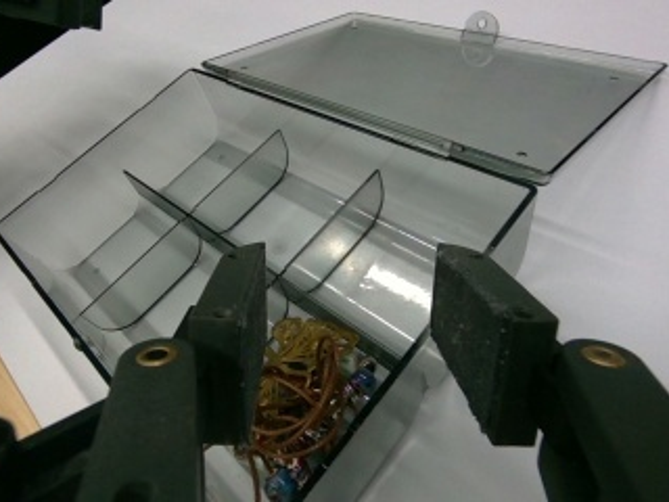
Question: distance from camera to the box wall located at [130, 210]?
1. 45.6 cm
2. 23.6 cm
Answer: 2. 23.6 cm

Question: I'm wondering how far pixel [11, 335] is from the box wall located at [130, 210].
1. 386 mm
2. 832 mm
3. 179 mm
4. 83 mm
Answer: 4. 83 mm

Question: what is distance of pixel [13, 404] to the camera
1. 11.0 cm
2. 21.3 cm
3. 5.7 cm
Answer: 2. 21.3 cm

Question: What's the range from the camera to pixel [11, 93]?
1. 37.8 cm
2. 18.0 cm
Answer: 1. 37.8 cm

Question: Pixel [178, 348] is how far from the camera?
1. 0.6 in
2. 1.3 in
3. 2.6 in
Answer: 3. 2.6 in

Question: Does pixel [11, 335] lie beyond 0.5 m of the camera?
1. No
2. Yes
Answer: 1. No

